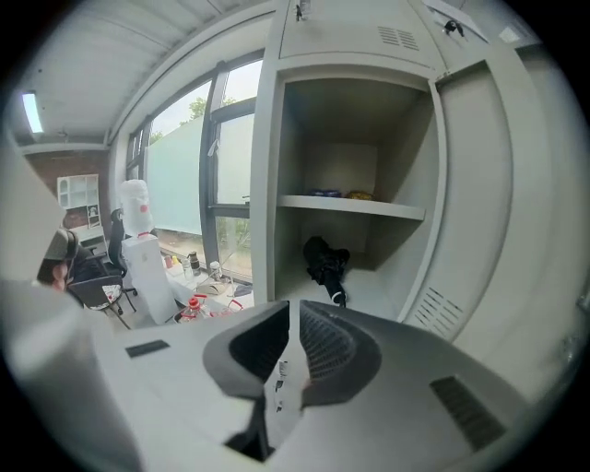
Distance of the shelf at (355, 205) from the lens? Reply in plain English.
The distance between the lens and the shelf at (355, 205) is 215 mm.
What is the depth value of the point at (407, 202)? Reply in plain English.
The point at (407, 202) sits 251 mm from the camera.
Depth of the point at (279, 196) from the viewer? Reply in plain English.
In camera coordinates, the point at (279, 196) has a depth of 244 mm.
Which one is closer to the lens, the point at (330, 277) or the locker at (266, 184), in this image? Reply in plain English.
From the camera's viewpoint, the closer of the point at (330, 277) and the locker at (266, 184) is the locker at (266, 184).
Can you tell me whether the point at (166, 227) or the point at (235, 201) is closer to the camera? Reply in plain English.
For the point at (166, 227) versus the point at (235, 201), closer to the camera is the point at (235, 201).
